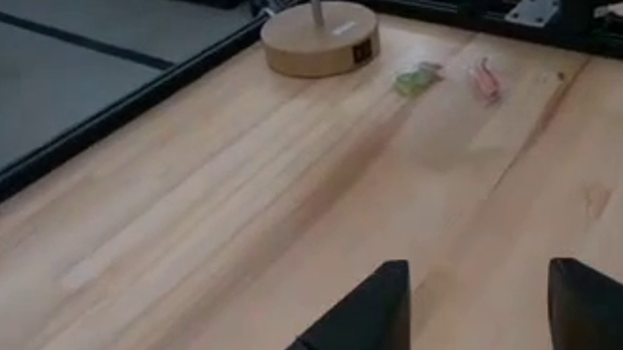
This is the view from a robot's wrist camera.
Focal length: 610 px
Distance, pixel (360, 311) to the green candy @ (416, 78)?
Approx. 60.8 centimetres

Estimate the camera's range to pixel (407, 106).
Approx. 62.7 centimetres

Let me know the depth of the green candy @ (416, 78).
Approx. 66.7 centimetres

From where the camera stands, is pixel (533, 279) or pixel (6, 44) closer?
Pixel (533, 279)

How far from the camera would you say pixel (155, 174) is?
Approx. 60.3 centimetres

